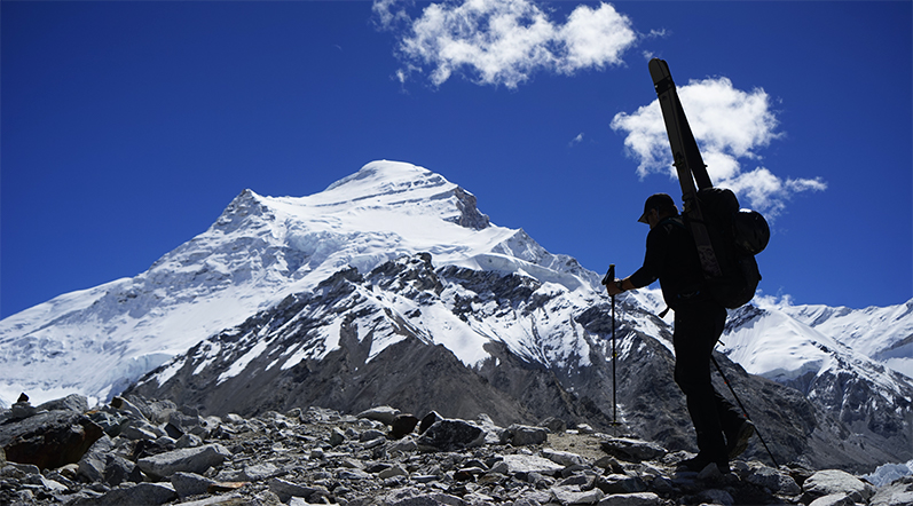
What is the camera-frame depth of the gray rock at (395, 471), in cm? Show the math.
Edges: (377, 475), (407, 471)
True span across the line of sight ≈ 32.7 cm
Span in pixels = √((407 - 377)² + (475 - 471)²) = 30 px
Focal length ≈ 720 px
Depth = focal length × true span / span in pixels = 720 × 32.7 / 30 = 784.8 cm
